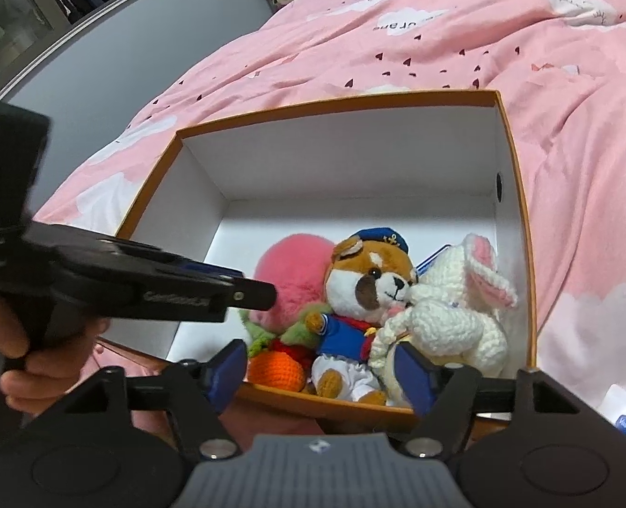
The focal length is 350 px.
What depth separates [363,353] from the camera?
0.213 m

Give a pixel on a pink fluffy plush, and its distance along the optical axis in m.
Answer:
[291,262], 0.255 m

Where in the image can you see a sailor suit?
(341, 338)

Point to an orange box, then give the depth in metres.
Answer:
(328, 108), 0.264 metres

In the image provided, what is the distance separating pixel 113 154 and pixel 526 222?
0.589 m

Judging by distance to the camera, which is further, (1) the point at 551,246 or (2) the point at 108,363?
(2) the point at 108,363

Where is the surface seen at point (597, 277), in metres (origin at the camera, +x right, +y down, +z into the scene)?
(0.205, 0.015, 0.192)

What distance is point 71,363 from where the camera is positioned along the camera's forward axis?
0.462ft

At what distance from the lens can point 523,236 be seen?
0.502ft

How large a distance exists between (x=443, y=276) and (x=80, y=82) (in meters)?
1.590

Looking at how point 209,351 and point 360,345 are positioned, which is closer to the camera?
point 360,345

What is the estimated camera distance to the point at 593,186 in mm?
220

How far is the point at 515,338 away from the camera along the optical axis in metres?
0.153

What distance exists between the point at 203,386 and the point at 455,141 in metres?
0.255

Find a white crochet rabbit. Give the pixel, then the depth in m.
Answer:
(454, 318), 0.165 m

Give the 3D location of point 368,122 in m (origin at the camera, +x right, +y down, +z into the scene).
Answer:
(0.044, -0.105, 0.265)

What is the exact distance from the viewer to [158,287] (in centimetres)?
13.5

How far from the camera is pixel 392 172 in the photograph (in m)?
0.307

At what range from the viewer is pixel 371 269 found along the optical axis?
23.0 centimetres

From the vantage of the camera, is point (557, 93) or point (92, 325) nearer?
point (92, 325)

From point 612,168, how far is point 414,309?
0.731ft
